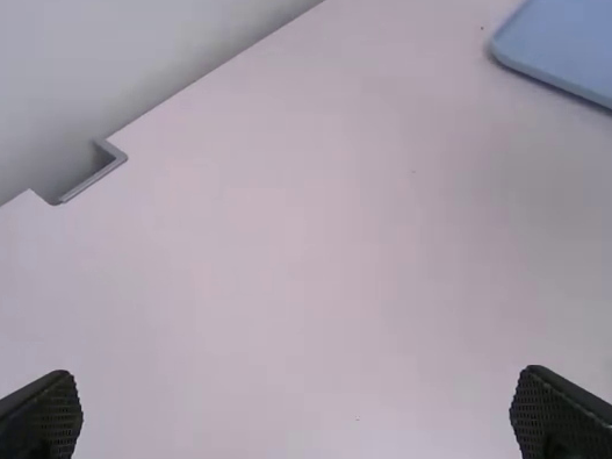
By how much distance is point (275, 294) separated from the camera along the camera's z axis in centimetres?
28.6

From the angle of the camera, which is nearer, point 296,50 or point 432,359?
point 432,359

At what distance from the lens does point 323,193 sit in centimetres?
33.9

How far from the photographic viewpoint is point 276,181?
34.2 centimetres

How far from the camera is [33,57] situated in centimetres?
30.1

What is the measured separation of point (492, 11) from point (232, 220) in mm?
420

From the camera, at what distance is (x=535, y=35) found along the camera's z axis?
1.608ft

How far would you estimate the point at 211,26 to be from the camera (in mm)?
419

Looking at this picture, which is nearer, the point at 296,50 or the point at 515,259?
the point at 515,259

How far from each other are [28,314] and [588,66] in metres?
0.537

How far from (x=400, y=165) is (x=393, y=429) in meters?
0.200

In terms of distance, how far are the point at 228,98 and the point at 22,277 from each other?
0.217m

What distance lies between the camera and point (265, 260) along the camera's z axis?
0.300 meters

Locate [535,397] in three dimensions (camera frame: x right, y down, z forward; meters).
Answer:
(0.044, 0.032, 0.087)

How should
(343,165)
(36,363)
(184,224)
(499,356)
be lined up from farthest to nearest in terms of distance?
(343,165), (184,224), (499,356), (36,363)

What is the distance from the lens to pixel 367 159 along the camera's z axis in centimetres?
36.4

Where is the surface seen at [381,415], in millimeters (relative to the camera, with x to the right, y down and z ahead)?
(41, 101, 247)

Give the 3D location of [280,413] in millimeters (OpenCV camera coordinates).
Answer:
(-14, 99, 243)

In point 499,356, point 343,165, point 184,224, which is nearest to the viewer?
point 499,356

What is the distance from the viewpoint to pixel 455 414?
0.822ft

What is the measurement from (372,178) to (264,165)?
0.084 m

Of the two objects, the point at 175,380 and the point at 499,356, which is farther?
the point at 499,356

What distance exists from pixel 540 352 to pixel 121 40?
1.215 feet
